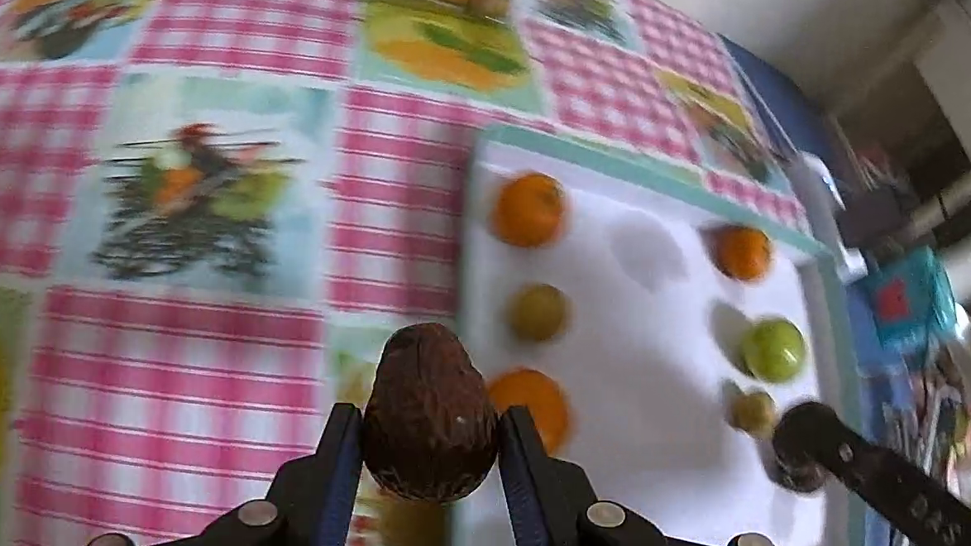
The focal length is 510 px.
To pick up the dark brown avocado, how wide is it across (centimetres)? Roughly is fine. Just the number. -> 3
Which one's further back, the white tray or the dark brown avocado? -> white tray
Distance, the dark brown avocado @ column 429, row 426 to the white tray @ column 648, row 496 (centimetres)? Roughly is fine. Just the number. -> 16
